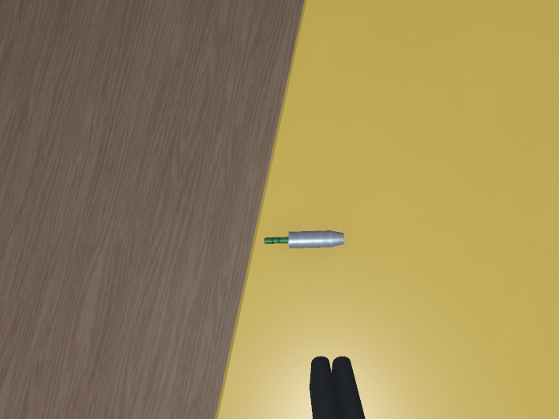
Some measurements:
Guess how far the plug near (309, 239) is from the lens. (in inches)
about 7.3 inches

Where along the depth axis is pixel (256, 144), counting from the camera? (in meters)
about 0.938 meters

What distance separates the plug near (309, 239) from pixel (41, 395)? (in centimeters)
about 109.3 centimeters

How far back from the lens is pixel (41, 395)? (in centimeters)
about 92.1 centimeters

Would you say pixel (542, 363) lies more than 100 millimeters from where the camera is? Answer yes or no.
yes

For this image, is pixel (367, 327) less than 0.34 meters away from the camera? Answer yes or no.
yes

